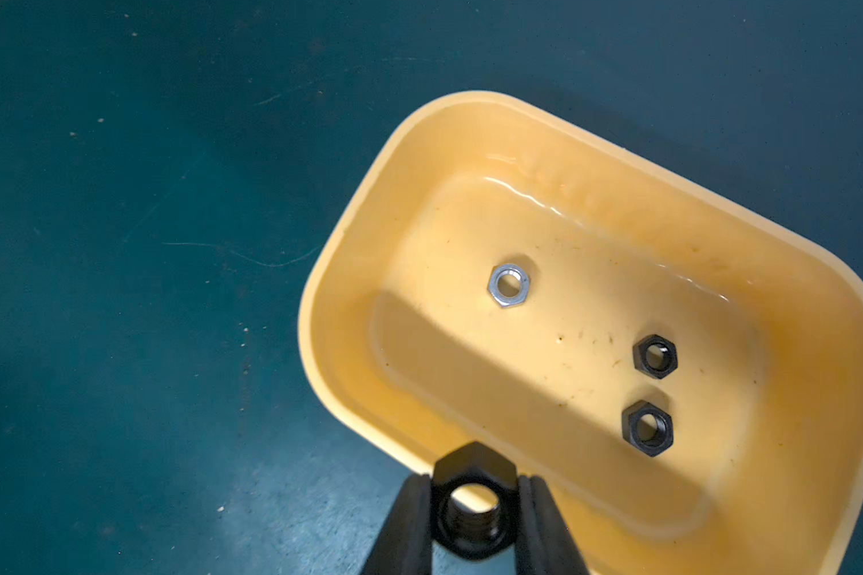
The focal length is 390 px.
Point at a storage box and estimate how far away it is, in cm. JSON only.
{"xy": [368, 225], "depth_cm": 19.7}
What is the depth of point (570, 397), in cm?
22.8
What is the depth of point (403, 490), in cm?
8.5
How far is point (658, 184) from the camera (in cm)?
18.5
